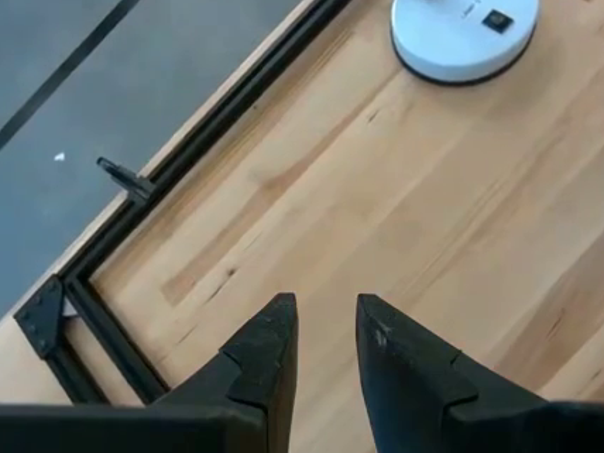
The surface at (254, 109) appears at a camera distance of 47.4 cm.
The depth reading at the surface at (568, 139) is 39.1 cm.
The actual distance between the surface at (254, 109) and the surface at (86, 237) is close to 22.0 cm.
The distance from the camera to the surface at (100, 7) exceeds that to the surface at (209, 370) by 175.5 cm.
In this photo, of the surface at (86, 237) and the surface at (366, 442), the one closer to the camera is the surface at (366, 442).
